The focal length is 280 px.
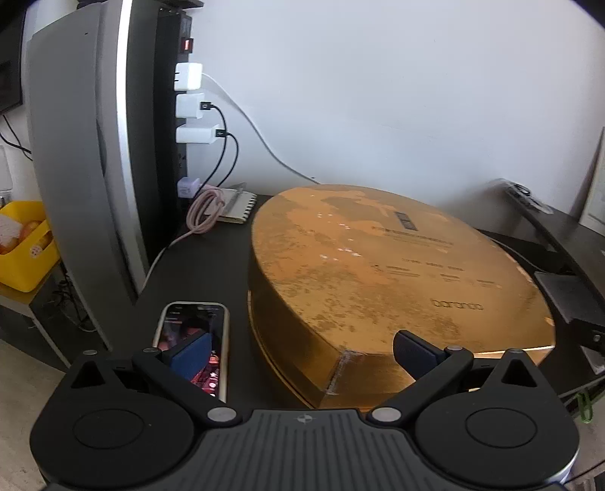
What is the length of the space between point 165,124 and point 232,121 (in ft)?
0.48

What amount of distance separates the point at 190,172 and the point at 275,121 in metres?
0.21

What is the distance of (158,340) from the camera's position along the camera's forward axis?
0.850 ft

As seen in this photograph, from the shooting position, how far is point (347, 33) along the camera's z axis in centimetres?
38.0

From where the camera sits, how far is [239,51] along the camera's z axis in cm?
40.0

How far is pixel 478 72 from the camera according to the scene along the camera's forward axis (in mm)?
397

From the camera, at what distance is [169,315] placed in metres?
0.29

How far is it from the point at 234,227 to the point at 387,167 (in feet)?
1.10

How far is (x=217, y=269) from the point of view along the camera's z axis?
37.8 centimetres

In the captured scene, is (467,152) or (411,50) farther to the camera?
(467,152)

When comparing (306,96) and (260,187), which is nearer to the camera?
(306,96)

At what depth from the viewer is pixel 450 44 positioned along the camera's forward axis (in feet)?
1.21

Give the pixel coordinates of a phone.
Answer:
[197,340]

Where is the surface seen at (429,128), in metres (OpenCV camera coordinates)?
(0.251, -0.277, 0.490)

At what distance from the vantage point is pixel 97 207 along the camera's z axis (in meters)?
0.35

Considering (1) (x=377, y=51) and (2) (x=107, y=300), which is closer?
(1) (x=377, y=51)

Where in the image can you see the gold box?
(397, 264)

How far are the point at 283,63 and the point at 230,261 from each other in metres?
0.37

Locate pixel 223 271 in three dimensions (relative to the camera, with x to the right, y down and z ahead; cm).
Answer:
(-11.6, 1.2, 37.6)
